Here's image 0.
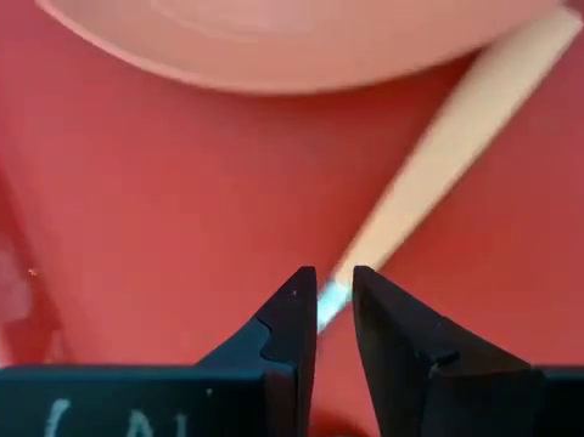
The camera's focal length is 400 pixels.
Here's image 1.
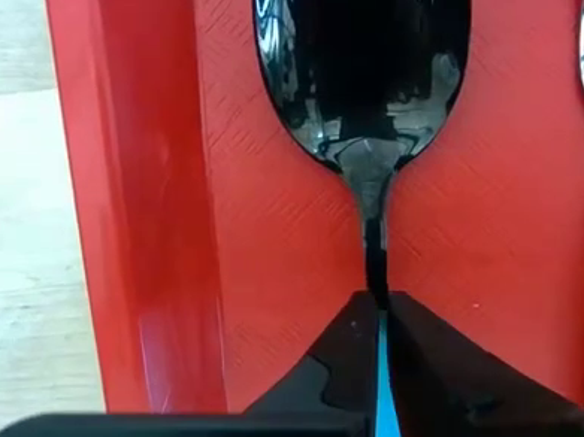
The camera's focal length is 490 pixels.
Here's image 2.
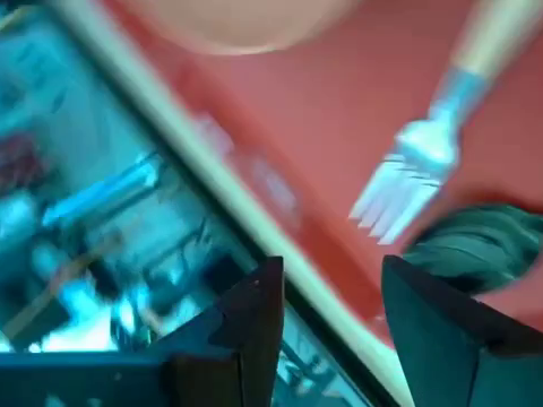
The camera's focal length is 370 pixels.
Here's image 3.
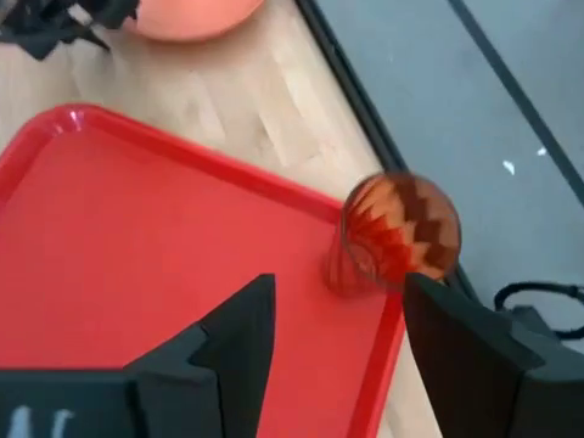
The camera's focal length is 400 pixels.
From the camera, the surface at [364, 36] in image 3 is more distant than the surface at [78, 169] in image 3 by 1216 millimetres.
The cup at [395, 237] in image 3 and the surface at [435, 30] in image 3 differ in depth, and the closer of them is the cup at [395, 237] in image 3.
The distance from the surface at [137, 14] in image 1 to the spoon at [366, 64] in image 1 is 48 millimetres.
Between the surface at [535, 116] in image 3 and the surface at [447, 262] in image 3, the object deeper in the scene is the surface at [535, 116] in image 3.
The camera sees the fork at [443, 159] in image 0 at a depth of 131 millimetres.
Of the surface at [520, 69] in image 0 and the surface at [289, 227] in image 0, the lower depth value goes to the surface at [520, 69] in image 0.
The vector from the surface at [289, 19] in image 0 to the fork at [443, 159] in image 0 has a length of 74 millimetres.
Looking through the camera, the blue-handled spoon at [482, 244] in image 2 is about 147 millimetres away.
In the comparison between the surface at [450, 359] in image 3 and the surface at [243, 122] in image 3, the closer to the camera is the surface at [450, 359] in image 3.
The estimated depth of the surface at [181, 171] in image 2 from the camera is 365 millimetres.
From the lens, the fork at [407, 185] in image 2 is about 172 millimetres away.
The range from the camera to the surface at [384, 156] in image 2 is 173 millimetres.
